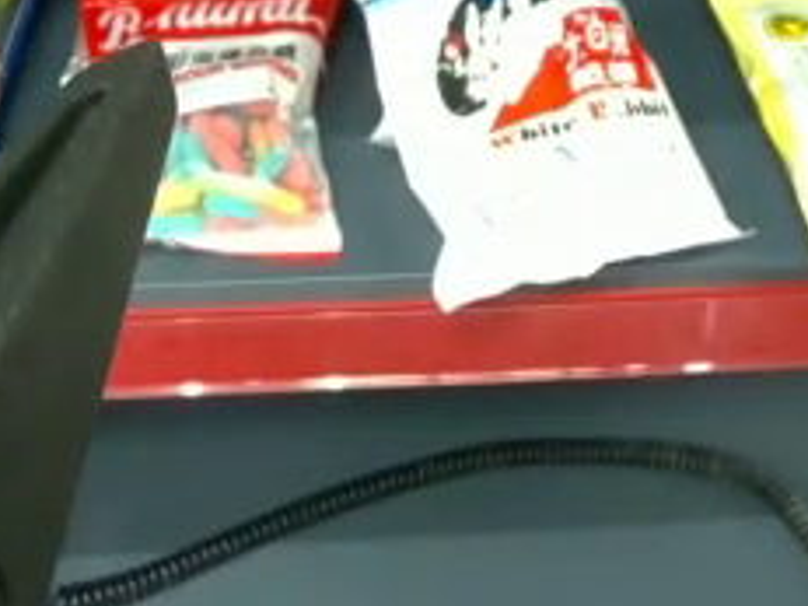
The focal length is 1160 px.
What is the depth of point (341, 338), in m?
0.455
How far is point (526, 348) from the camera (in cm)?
46.1
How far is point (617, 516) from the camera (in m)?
0.780
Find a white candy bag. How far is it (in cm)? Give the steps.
Location: (557, 176)
Edges: (389, 114), (637, 41)
Size in pixels = √((637 - 389)² + (114 - 41)²) = 259 px
True size ≈ 11.0 cm
Depth = focal length · true size / size in pixels = 1160 · 11.0 / 259 = 49.3 cm
